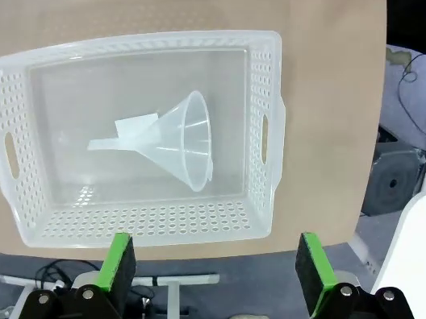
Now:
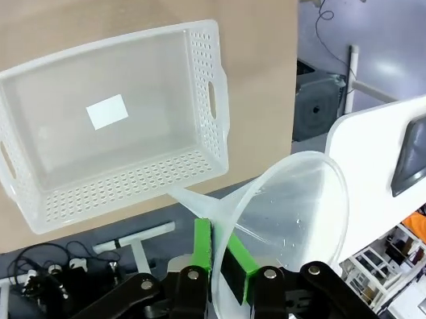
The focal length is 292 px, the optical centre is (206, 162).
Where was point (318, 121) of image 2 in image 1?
[392, 196]
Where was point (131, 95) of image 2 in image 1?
[170, 117]
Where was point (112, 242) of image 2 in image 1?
[149, 279]
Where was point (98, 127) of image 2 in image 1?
[126, 147]
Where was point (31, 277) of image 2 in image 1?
[57, 287]
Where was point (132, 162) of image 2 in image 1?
[159, 197]
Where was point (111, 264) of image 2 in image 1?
[144, 300]
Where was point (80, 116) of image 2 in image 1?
[106, 129]
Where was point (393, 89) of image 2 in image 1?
out of view
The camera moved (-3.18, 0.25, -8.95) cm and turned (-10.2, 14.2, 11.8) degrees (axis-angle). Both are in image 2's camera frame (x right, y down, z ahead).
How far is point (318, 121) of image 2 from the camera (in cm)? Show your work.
Match in image 1: (392, 196)
Lens distortion: too large to triangulate
Depth: about 119.6 cm
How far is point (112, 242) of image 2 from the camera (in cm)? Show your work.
Match in image 1: (149, 279)
Lens distortion: too large to triangulate
Depth: about 159.0 cm
